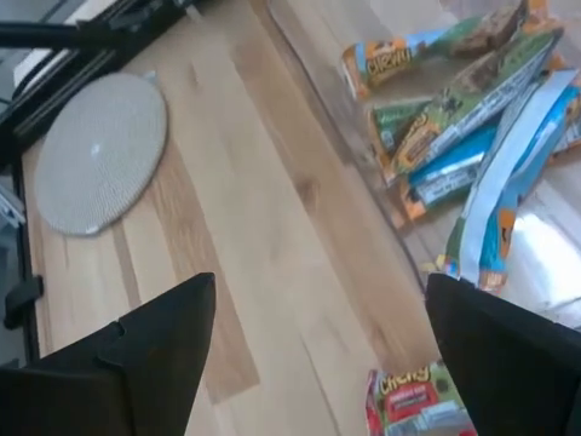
What depth would a depth sensor at the camera report for the round pale disc @ column 103, row 153? Roughly is fine.
Answer:
43 cm.
Q: distance between the spot at column 460, row 115 and the round pale disc @ column 103, row 153? Roughly is fine.
Answer:
36 cm.
Does the spot at column 508, row 411 lie farther from the camera than the spot at column 568, row 305?
Answer:
Nope.
Which is more close to camera, the spot at column 347, row 185 or the spot at column 17, row 179?
Answer:
The spot at column 347, row 185.
I'm wondering how far the spot at column 347, row 185 is from the spot at column 568, row 305. Roughly is fine.
Answer:
16 cm.
Which one is closer to the lens, the spot at column 45, row 173 or the spot at column 418, row 167, in this image?
Answer:
The spot at column 418, row 167.
